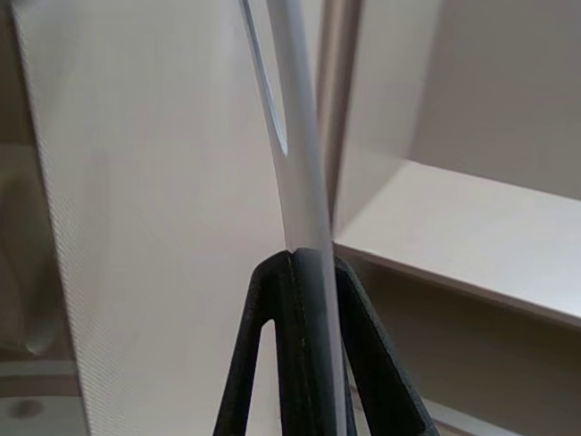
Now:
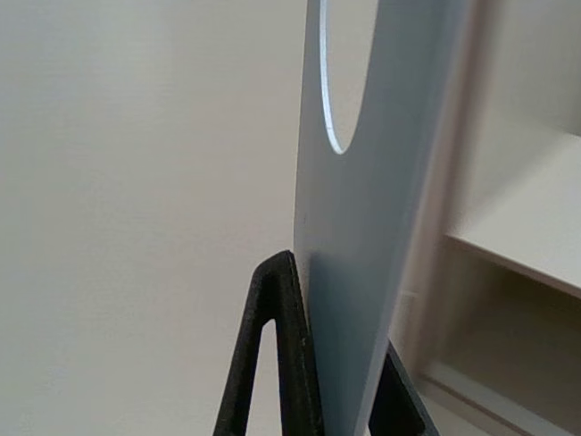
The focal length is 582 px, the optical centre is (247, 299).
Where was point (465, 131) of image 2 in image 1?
[340, 150]
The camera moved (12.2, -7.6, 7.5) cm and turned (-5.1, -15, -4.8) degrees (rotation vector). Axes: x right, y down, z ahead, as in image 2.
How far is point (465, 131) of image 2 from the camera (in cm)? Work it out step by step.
Same point in image 1: (340, 150)
Lens distortion: small
Without the rotation = (340, 150) rotated by (5.1, 15, 4.8) degrees = (529, 94)
Disparity in x = 529 - 465 = 64 px
Pixels from centre = 529 - 247 = 282 px
Depth = (focal length * move right - pixels from centre * move ahead) / disparity = (582 * 12.2 - 282 * 7.5) / 64 = (7100.4 - 2115) / 64 = 4985.4 / 64 = 77.9 cm
